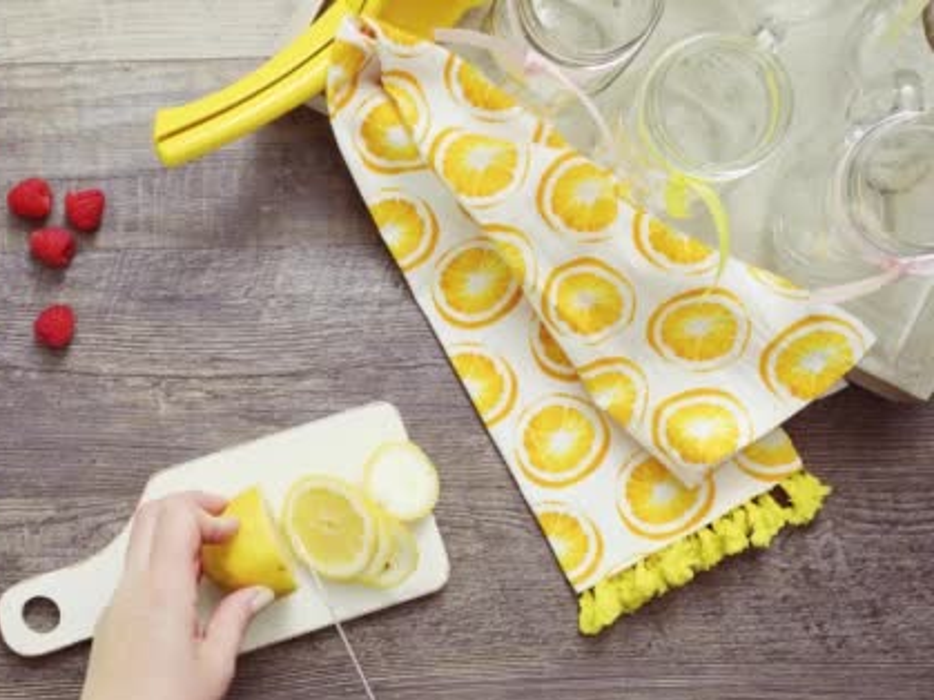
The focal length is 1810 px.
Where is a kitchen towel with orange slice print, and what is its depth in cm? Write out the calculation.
Position in the image: (587, 326)
Endpoints: (342, 32), (765, 545)
Apparent size = √((765 − 342)² + (545 − 32)²) = 665 px
True size ≈ 37.3 cm
Distance from the camera = focal length × true size ÷ apparent size = 1810 × 37.3 ÷ 665 = 101.5 cm
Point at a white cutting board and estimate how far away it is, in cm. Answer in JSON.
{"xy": [230, 480], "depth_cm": 104.6}
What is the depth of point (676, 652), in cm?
104.1
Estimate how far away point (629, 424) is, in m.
1.012
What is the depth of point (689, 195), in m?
0.988
